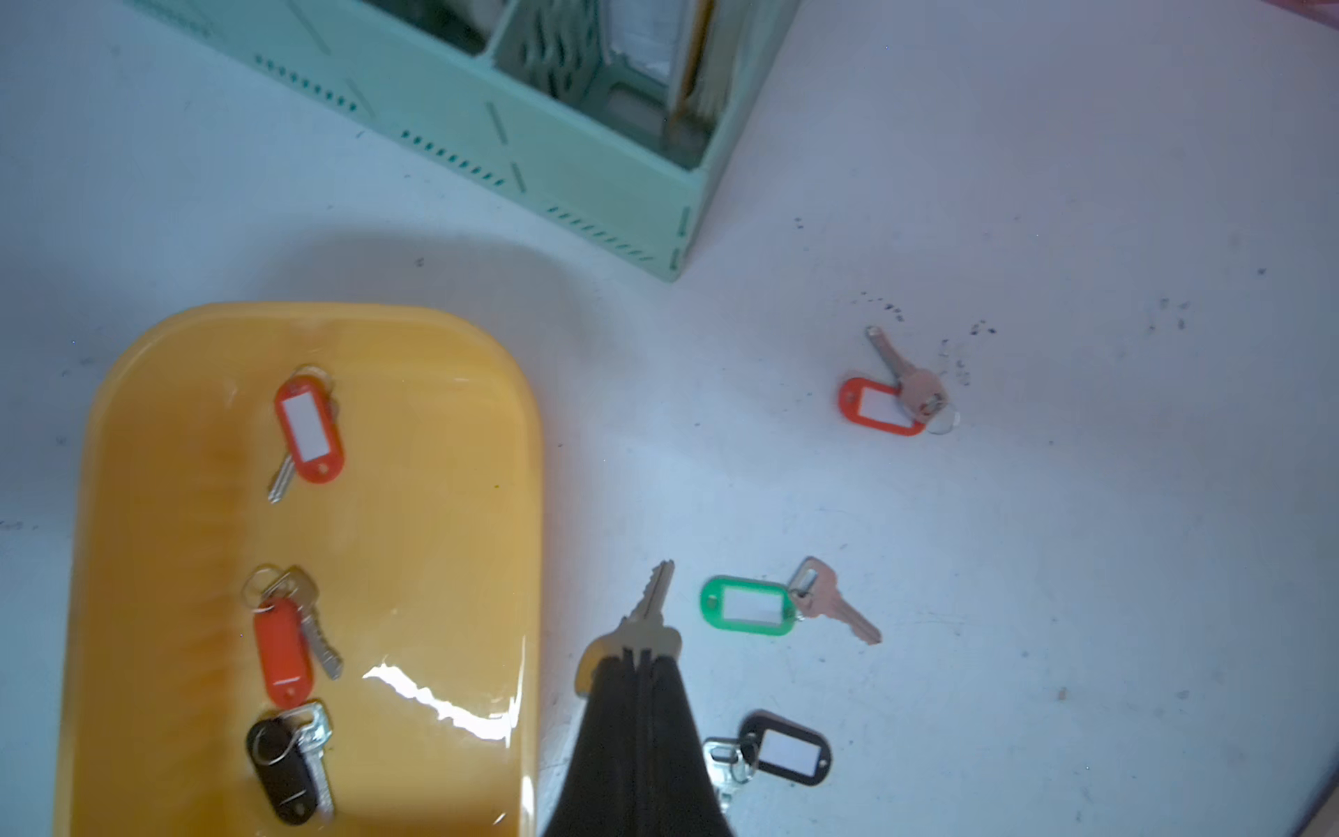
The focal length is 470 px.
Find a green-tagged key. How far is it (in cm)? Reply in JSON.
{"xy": [746, 605], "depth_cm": 23.5}
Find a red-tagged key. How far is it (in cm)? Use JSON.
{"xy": [286, 660], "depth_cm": 22.2}
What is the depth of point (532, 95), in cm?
15.7
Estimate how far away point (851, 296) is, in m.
0.247
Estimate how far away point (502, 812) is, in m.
0.226
